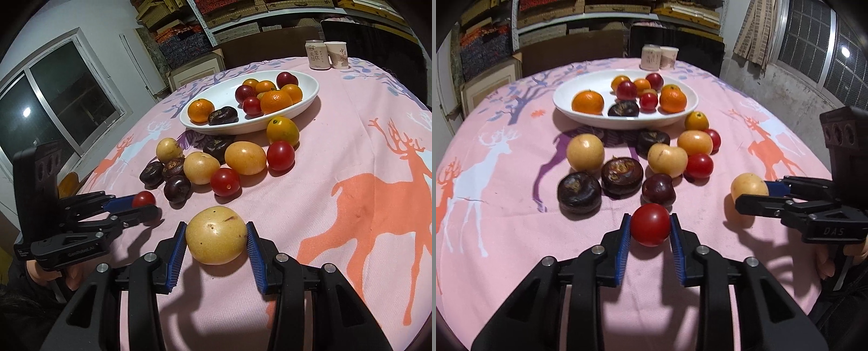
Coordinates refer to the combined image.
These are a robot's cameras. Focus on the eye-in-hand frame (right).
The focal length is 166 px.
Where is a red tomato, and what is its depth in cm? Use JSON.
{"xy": [650, 228], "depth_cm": 10.5}
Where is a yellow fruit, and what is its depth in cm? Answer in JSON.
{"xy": [747, 186], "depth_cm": 13.2}
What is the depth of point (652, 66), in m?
0.457
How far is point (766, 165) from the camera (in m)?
0.208
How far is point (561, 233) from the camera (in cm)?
12.5
